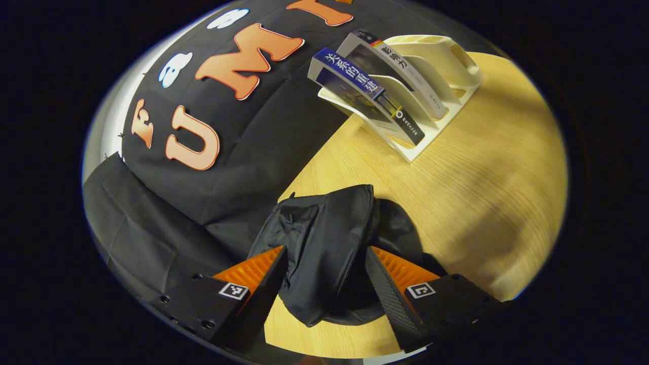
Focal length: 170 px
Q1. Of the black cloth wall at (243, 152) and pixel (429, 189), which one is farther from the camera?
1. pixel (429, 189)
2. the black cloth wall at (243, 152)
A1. 2

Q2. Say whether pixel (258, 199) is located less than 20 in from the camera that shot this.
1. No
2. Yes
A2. 1

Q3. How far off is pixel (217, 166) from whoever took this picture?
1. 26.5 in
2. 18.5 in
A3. 1

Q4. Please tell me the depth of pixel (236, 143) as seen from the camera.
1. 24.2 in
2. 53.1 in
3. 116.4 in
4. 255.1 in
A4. 1

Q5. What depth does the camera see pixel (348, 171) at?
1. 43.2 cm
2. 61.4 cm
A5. 1

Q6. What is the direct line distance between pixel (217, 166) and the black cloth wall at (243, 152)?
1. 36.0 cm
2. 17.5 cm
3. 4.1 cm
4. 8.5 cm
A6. 2

